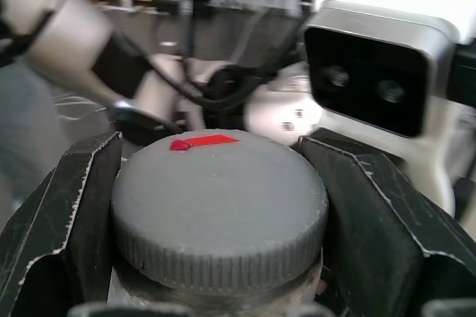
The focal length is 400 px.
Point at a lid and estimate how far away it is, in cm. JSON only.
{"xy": [218, 198], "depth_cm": 8.0}
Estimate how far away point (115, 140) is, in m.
0.09
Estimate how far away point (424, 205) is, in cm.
6.5
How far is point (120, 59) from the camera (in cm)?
27.4
